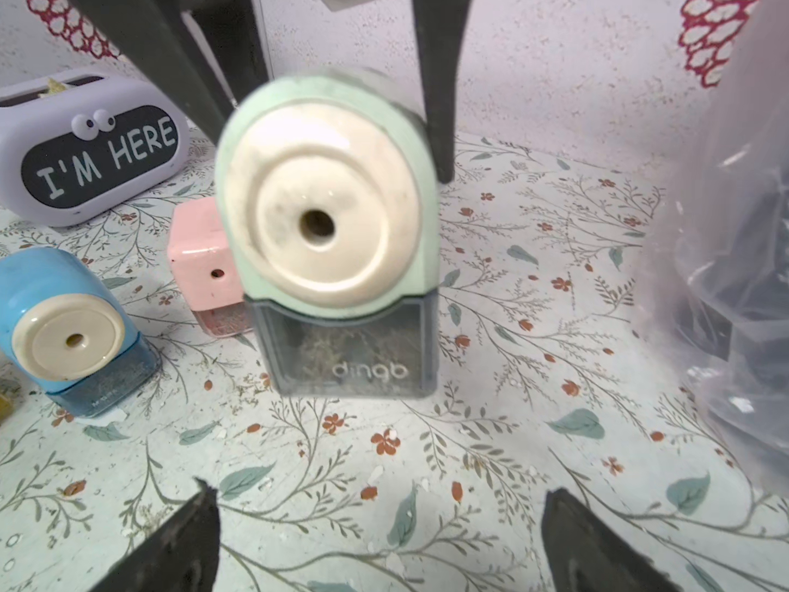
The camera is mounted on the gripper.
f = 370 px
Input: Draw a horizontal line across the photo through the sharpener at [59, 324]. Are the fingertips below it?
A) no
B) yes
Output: B)
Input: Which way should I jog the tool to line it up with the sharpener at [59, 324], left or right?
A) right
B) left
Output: B)
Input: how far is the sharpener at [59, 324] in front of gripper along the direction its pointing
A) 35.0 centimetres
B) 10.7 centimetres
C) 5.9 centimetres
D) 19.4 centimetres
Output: B)
